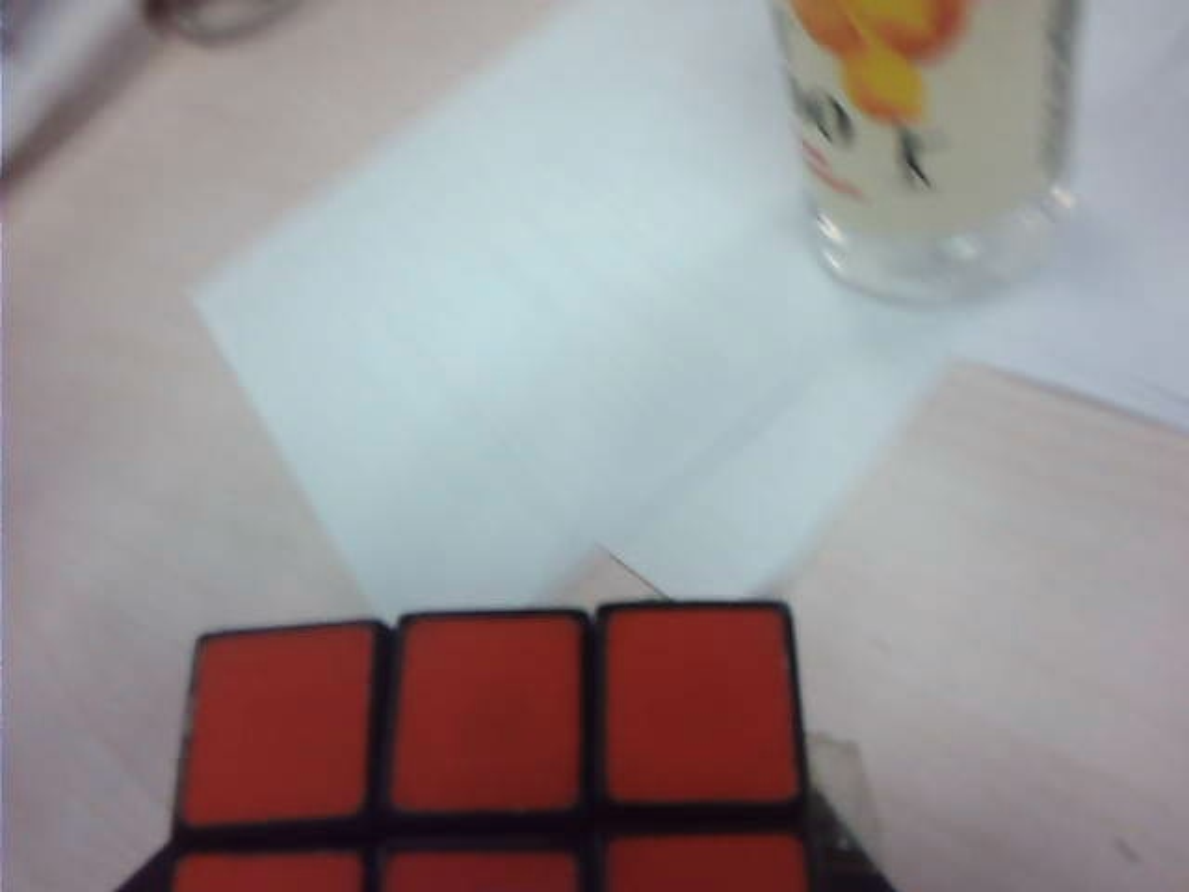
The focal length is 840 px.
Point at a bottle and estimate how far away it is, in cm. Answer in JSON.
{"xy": [931, 103], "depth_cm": 17.0}
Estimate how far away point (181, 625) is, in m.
0.249
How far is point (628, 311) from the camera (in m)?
0.254
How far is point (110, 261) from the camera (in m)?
0.368
